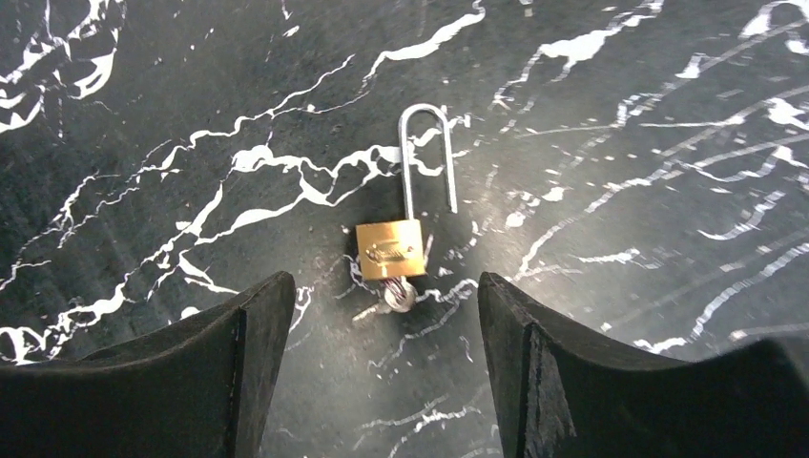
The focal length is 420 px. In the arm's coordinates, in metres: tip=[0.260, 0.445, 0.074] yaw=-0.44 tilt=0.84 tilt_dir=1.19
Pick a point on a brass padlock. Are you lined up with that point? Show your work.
Brass padlock: pixel (388, 240)
Spot straight below the gripper: (393, 267)
Offset right in the picture ≈ -0.003 m
Offset up in the picture ≈ 0.013 m
Picture right, in the arm's axes = (cos(yaw), sin(yaw)) = (cos(-0.44), sin(-0.44)) = (0.905, -0.426)
Picture up, in the arm's axes = (-sin(yaw), cos(yaw)) = (0.426, 0.905)
Move = offset right × picture right + offset up × picture up = -0.003 × (0.905, -0.426) + 0.013 × (0.426, 0.905) = (0.003, 0.013) m
Goal = tip + move = (0.260, 0.445) + (0.003, 0.013) = (0.263, 0.458) m
Distance to move = √(0.003² + 0.013²) = 0.013 m
Lined up (within 0.02 m)? 0.013 < 0.02, so yes
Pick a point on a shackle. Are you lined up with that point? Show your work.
Shackle: pixel (423, 107)
Spot straight below the gripper: (393, 267)
Offset right in the picture ≈ 0.013 m
Offset up in the picture ≈ 0.075 m
Picture right, in the arm's axes = (cos(yaw), sin(yaw)) = (cos(-0.44), sin(-0.44)) = (0.905, -0.426)
Picture up, in the arm's axes = (-sin(yaw), cos(yaw)) = (0.426, 0.905)
Move = offset right × picture right + offset up × picture up = 0.013 × (0.905, -0.426) + 0.075 × (0.426, 0.905) = (0.044, 0.062) m
Goal = tip + move = (0.260, 0.445) + (0.044, 0.062) = (0.304, 0.507) m
Distance to move = √(0.044² + 0.062²) = 0.076 m
Lined up (within 0.02 m)? 0.076 ≥ 0.02, so no
